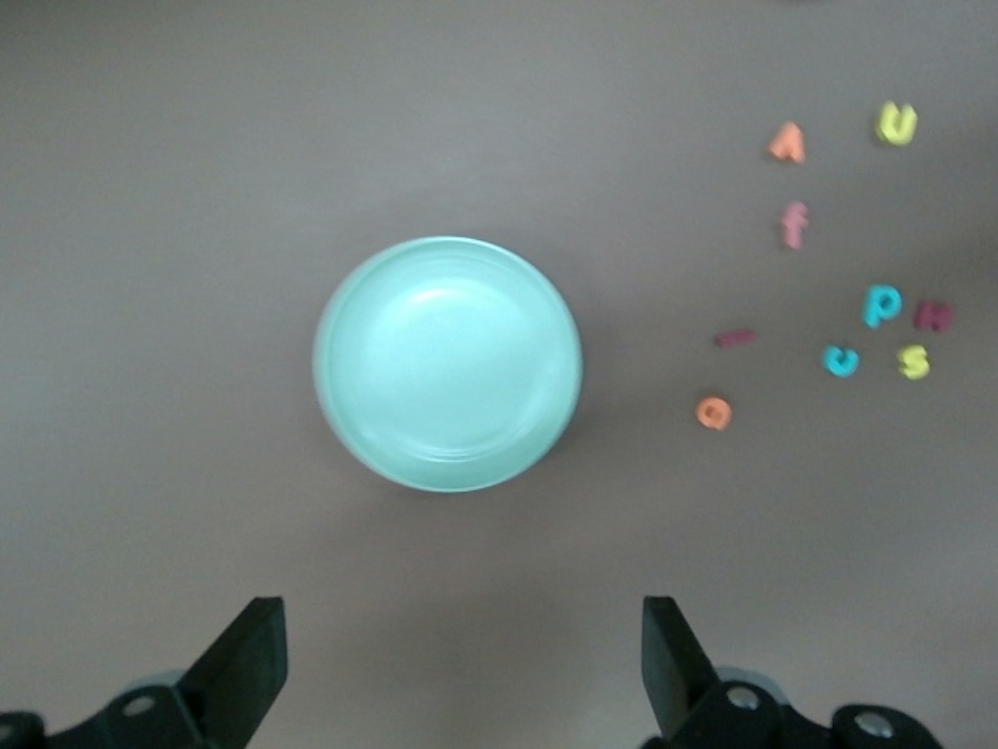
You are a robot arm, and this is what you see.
Query: From this photo, how wide is the green plate at (448, 358)? [cm] Return JSON.
Result: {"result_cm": 20}
Query: Checking: how far is the green plate at (448, 358) from my camera right now? [cm] Return JSON.
Result: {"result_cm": 48}
